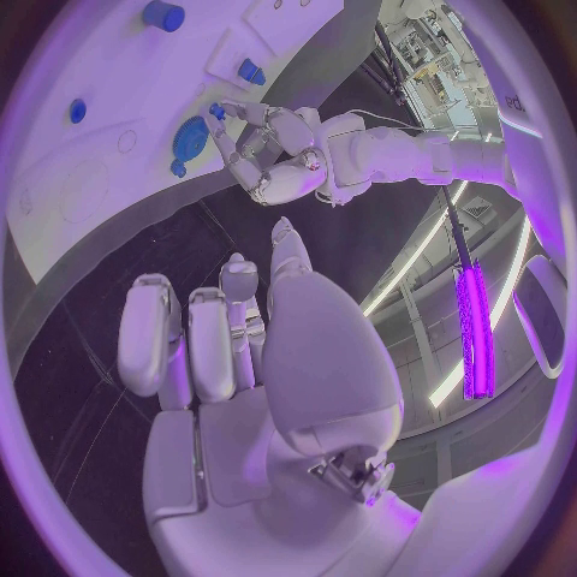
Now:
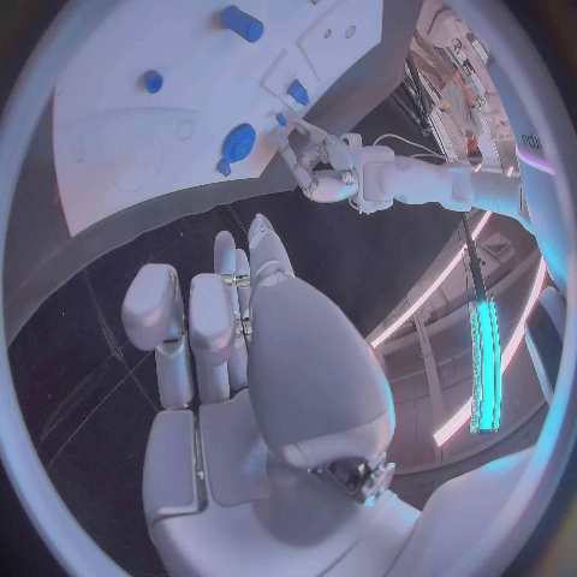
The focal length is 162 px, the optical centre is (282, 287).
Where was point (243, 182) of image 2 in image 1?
[205, 177]
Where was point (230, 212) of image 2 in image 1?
[203, 208]
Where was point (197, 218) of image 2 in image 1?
[169, 221]
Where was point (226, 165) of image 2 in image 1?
[180, 165]
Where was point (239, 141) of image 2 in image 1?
[190, 137]
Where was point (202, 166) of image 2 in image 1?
[154, 172]
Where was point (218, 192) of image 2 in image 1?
[179, 195]
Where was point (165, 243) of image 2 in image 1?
[138, 254]
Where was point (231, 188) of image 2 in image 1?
[193, 186]
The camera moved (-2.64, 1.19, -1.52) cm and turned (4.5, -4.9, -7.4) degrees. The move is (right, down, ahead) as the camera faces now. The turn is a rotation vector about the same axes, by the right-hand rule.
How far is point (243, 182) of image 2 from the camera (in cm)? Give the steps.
Same point in image 1: (205, 177)
Lens distortion: too large to triangulate
Estimated depth ≈ 35.7 cm
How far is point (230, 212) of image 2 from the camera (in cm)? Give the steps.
Same point in image 1: (203, 208)
Lens distortion: too large to triangulate
Estimated depth ≈ 91.0 cm
